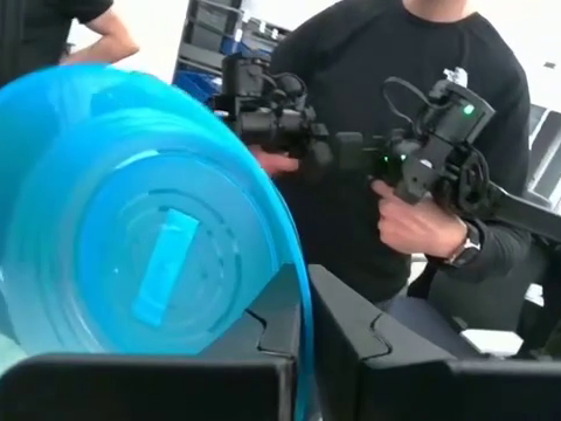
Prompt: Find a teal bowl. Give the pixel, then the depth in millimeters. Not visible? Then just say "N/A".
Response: (120,244), 143 mm

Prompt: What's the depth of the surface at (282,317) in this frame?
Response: 72 mm.

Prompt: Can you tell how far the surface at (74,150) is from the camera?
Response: 129 mm.

